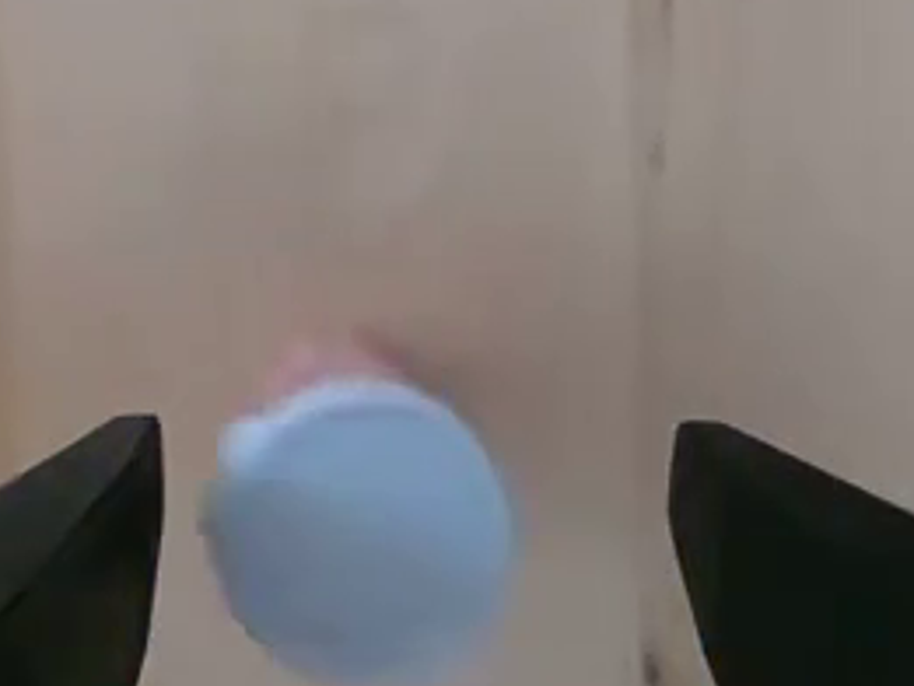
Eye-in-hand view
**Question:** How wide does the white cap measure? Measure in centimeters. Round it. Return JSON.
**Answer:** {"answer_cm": 3}

